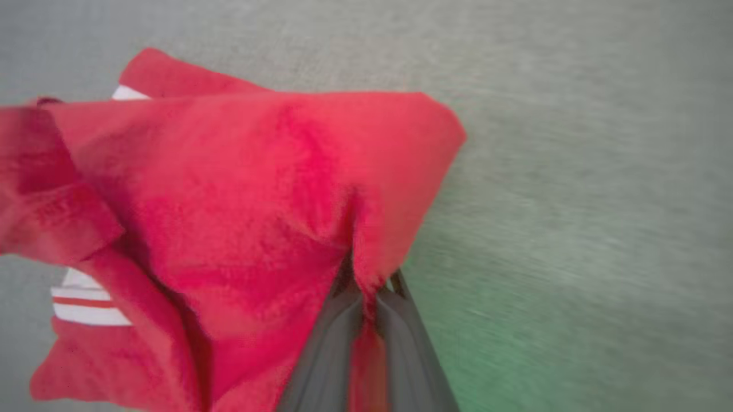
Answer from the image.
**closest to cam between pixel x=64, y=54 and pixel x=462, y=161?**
Pixel x=462, y=161.

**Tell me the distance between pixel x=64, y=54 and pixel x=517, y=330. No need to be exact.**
About 395mm.

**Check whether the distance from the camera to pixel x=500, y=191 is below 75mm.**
No.

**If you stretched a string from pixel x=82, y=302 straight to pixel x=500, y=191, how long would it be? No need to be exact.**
About 219mm.

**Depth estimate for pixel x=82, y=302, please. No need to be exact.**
About 138mm.

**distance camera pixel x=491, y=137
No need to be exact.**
About 144mm.

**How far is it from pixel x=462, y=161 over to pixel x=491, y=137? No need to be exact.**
About 20mm.

